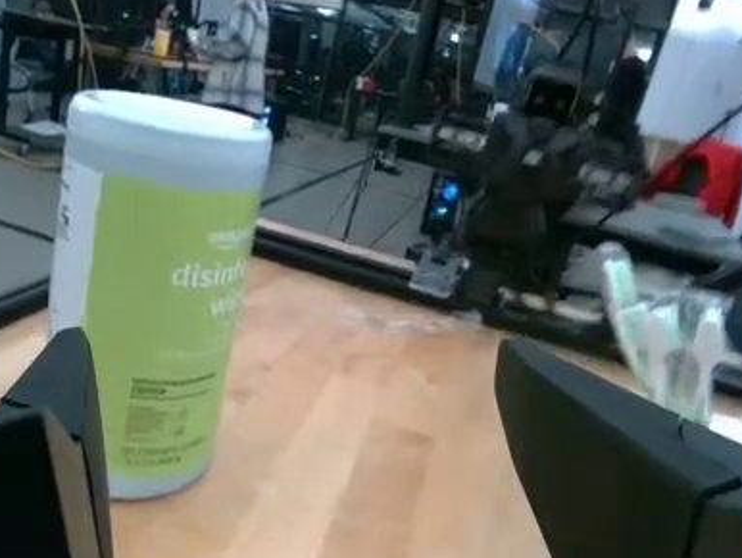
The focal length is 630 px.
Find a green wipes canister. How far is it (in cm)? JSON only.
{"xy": [166, 156], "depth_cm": 29.9}
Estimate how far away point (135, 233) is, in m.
0.311
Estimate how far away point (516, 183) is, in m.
0.559
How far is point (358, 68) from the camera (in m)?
4.903
